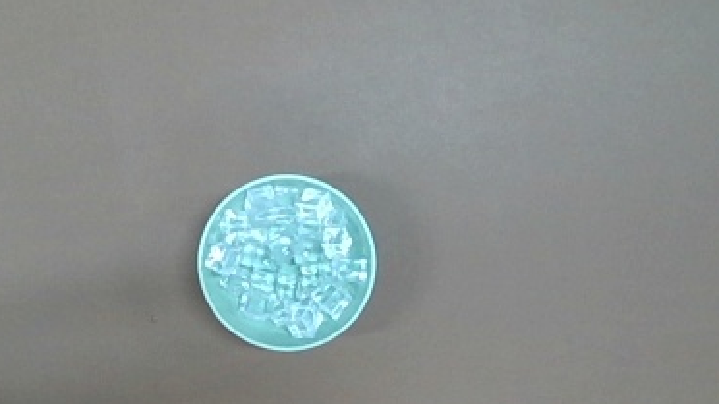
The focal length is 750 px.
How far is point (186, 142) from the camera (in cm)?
60.2
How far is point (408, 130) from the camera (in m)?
0.600
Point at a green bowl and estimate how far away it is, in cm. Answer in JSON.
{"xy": [259, 333], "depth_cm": 57.8}
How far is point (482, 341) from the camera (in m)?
0.626
